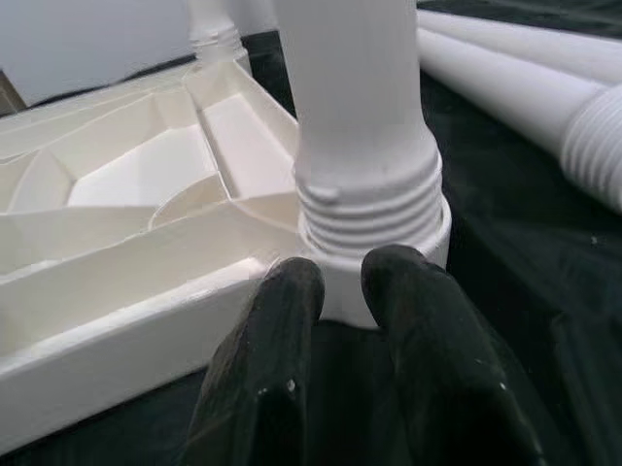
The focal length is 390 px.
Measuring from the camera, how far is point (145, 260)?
0.460ft

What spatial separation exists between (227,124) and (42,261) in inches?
6.34

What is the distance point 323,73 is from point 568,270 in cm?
10.4

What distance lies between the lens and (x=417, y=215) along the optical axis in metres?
0.110

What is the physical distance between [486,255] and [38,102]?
1.878 ft

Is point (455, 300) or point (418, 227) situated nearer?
point (455, 300)

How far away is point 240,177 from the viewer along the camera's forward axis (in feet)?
0.751

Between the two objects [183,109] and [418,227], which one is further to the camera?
[183,109]

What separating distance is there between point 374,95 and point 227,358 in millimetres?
67

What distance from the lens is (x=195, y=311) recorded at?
121 mm

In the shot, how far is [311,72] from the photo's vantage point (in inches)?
3.58

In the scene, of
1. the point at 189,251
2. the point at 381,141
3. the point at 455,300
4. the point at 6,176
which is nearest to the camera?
the point at 455,300

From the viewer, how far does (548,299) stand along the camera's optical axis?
117 millimetres

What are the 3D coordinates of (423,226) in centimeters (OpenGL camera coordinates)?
(3.3, 0.0, -11.4)

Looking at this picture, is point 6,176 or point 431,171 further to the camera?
point 6,176

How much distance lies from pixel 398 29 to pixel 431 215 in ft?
0.168

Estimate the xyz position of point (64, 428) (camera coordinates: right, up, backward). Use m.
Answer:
(-0.080, -0.066, -0.127)

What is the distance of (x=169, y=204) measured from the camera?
0.156 meters

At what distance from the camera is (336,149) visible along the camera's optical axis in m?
0.101

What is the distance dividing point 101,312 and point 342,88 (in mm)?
118

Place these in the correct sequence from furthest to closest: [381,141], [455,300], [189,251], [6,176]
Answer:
[6,176] → [189,251] → [381,141] → [455,300]

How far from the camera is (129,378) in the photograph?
126mm

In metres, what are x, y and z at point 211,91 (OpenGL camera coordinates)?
(-0.082, 0.115, -0.328)
